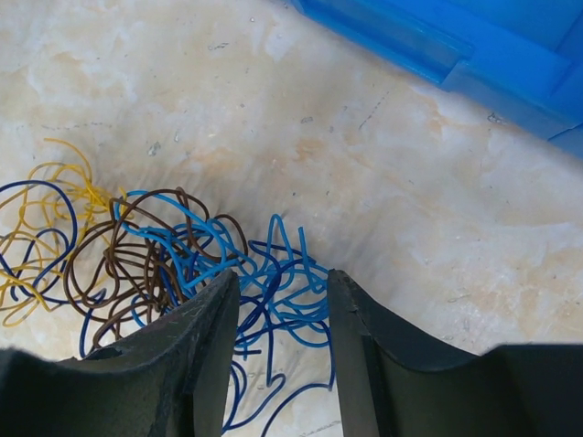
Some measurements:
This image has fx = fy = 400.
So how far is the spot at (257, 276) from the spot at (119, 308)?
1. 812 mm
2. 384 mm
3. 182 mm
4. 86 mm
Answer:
4.
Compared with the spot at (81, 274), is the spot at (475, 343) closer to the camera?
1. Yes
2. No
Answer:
1.
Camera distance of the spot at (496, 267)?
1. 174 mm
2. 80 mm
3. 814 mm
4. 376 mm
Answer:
1.
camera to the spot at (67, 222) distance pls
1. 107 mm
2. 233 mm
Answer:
2.
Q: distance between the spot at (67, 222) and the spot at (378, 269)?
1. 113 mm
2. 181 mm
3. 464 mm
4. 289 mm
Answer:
2.
